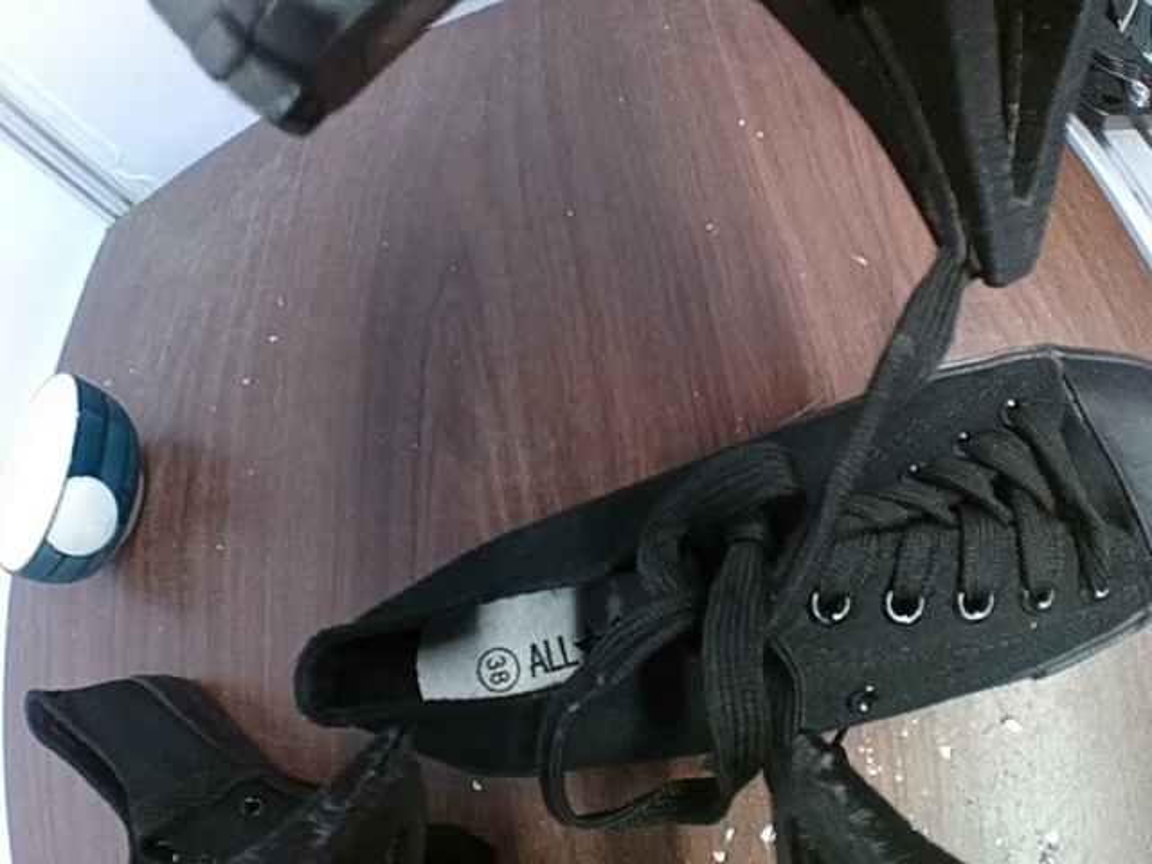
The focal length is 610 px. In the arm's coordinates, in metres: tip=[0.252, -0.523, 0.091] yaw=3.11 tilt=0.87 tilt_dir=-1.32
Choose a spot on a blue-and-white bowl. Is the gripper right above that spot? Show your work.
Blue-and-white bowl: pixel (69, 468)
Spot straight below the gripper: (637, 750)
Gap right in the image ~ -0.259 m
Gap up in the image ~ 0.084 m
Image right, in the arm's axes = (cos(yaw), sin(yaw)) = (cos(3.11), sin(3.11)) = (-1.000, 0.032)
Image up, in the arm's axes = (-sin(yaw), cos(yaw)) = (-0.032, -1.000)
Move = gap right * image right + gap up * image up = -0.259 * (-1.000, 0.032) + 0.084 * (-0.032, -1.000) = (0.256, -0.092) m
New position = tip + move = (0.252, -0.523) + (0.256, -0.092) = (0.508, -0.615) m
Distance to move = sqrt(0.256**2 + (-0.092)**2) = 0.272 m
Lined up (within 0.02 m)? 0.272 >= 0.02, so no
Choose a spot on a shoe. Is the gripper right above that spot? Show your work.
Shoe: pixel (193, 791)
Spot straight below the gripper: (637, 750)
Gap right in the image ~ -0.133 m
Gap up in the image ~ -0.030 m
Image right, in the arm's axes = (cos(yaw), sin(yaw)) = (cos(3.11), sin(3.11)) = (-1.000, 0.032)
Image up, in the arm's axes = (-sin(yaw), cos(yaw)) = (-0.032, -1.000)
Move = gap right * image right + gap up * image up = -0.133 * (-1.000, 0.032) + (-0.030) * (-0.032, -1.000) = (0.134, 0.026) m
New position = tip + move = (0.252, -0.523) + (0.134, 0.026) = (0.386, -0.497) m
Distance to move = sqrt(0.134**2 + 0.026**2) = 0.136 m
Lined up (within 0.02 m)? 0.136 >= 0.02, so no
